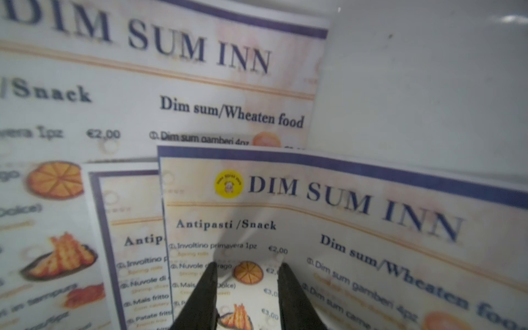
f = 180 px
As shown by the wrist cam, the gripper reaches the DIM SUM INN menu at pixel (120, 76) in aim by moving up.
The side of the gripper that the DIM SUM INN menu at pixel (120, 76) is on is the left.
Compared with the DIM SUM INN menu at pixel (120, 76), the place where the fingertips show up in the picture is lower.
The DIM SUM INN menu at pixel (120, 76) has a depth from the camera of 62 mm.
